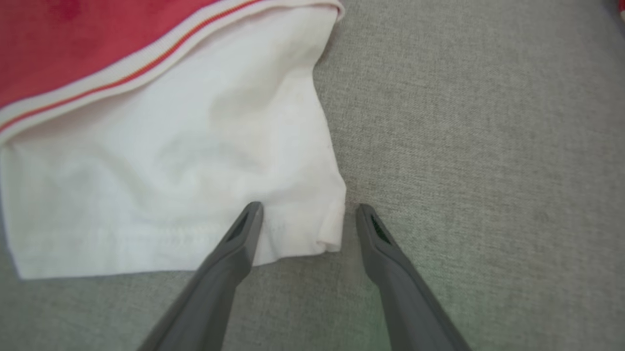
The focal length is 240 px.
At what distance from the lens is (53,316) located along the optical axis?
9.3cm

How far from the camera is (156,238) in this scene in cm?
8.9

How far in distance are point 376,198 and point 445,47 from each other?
9.4cm

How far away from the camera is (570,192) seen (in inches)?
3.98

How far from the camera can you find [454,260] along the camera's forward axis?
93 millimetres

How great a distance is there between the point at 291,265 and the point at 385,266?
0.036 metres

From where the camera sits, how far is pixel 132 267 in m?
0.091

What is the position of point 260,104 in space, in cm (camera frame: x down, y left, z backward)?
(-3.0, 2.1, -10.0)

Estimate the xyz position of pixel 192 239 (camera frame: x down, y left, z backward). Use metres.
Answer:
(0.024, 0.045, -0.090)

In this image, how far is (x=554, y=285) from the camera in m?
0.090

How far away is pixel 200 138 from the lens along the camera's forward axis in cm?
9.0

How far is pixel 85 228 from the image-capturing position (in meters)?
0.089

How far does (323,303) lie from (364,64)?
11.2 cm

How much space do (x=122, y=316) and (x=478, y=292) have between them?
0.458 ft

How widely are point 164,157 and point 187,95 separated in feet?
0.085

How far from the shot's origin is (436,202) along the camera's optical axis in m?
0.099

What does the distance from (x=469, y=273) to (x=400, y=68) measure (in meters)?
0.098

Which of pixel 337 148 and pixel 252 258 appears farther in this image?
pixel 337 148

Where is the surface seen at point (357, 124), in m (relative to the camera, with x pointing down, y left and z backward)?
(-0.024, -0.021, -0.109)
